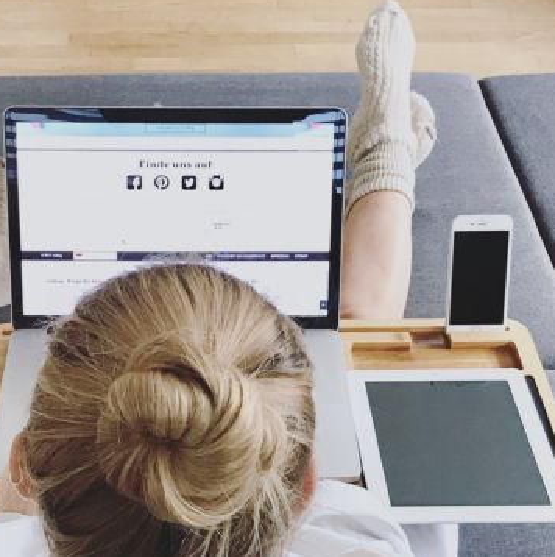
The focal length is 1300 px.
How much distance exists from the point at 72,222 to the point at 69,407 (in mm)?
650

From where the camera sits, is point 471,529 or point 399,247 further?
point 399,247

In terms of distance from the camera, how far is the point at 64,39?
3338 millimetres

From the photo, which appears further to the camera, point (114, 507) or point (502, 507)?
point (502, 507)

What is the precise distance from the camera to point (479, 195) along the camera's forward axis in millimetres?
2063

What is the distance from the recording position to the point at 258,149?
55.4 inches

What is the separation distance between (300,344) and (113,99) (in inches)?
53.7

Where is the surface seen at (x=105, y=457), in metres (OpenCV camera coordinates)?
(-0.10, 0.11, 0.75)

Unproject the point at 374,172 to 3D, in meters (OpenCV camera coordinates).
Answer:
(0.14, -0.15, 1.91)

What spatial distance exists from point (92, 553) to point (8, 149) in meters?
0.68

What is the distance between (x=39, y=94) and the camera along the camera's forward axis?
219 cm

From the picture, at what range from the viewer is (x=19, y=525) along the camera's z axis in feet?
3.46

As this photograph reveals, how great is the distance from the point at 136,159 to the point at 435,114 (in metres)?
0.96

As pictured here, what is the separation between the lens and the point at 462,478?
4.17ft

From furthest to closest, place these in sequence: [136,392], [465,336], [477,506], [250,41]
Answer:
[250,41], [465,336], [477,506], [136,392]

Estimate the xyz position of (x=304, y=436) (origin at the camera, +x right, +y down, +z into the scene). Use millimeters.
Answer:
(18, 103, 854)

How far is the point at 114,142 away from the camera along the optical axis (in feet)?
4.57

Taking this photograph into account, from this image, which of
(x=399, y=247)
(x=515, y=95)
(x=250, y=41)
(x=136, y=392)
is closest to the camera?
(x=136, y=392)

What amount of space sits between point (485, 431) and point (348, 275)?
0.46 meters

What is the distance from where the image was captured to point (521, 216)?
2.02 m

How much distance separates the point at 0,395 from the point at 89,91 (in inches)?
38.2

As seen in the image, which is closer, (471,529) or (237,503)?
(237,503)

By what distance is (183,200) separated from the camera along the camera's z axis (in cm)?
142
